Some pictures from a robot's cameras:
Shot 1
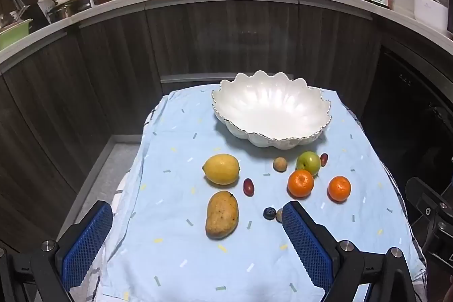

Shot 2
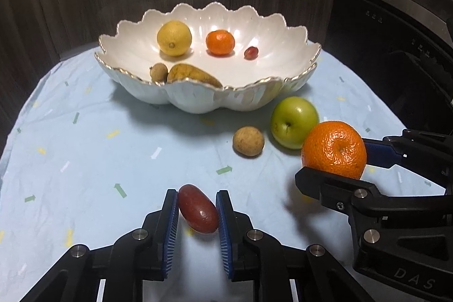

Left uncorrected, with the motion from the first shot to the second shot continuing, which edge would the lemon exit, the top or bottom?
top
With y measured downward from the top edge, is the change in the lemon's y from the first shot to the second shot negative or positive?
negative
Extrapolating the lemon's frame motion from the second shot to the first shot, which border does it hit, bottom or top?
bottom
